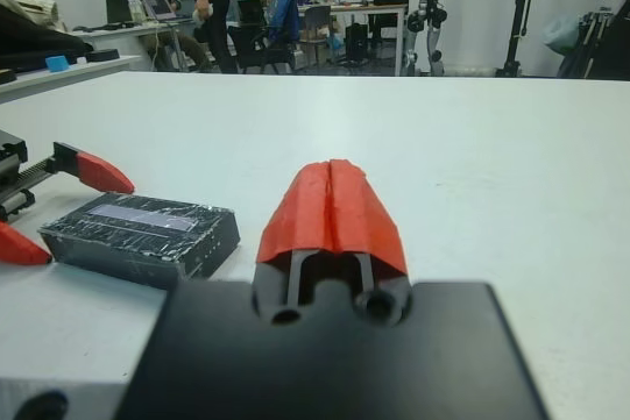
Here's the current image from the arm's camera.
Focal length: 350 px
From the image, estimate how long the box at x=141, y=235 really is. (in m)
0.120 m end to end.

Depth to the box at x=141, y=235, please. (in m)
It's about 0.208 m away.

